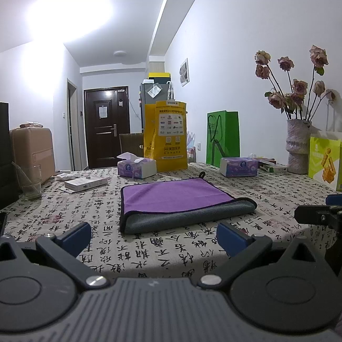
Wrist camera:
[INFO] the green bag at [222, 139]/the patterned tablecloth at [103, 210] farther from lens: The green bag
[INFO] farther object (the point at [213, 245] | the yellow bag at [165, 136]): The yellow bag at [165, 136]
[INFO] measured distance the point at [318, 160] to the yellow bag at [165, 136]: 64.9 cm
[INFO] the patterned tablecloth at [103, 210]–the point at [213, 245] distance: 28.1 cm
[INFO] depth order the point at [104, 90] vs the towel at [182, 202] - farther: The point at [104, 90]
